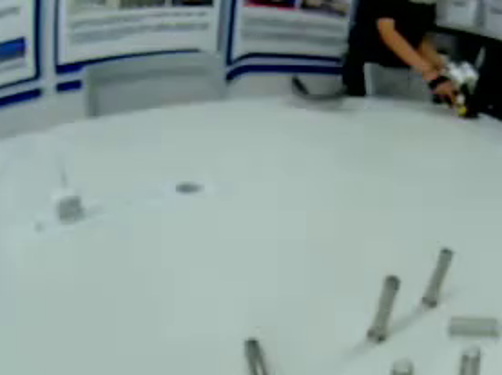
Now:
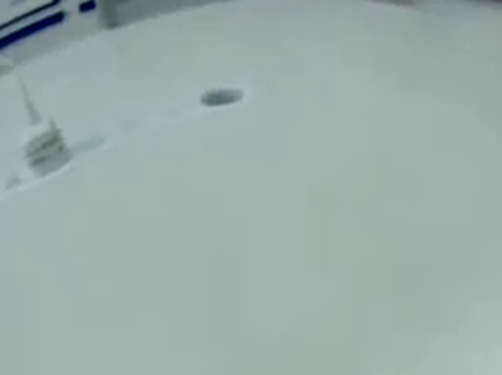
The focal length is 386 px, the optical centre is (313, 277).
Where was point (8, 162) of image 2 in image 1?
[35, 209]
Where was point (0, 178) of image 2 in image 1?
[31, 220]
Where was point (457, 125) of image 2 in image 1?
[353, 208]
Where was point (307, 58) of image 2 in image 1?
[252, 161]
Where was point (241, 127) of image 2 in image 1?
[206, 208]
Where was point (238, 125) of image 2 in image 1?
[204, 207]
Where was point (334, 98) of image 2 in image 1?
[269, 191]
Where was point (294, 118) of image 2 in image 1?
[241, 204]
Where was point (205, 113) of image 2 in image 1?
[179, 197]
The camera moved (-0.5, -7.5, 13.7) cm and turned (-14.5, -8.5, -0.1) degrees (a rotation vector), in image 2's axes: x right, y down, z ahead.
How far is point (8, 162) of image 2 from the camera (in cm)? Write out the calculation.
In image 1: (35, 209)
Lens distortion: too large to triangulate
Depth ≈ 28.6 cm
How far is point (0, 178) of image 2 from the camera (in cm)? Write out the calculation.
In image 1: (31, 220)
Lens distortion: too large to triangulate
Depth ≈ 26.9 cm
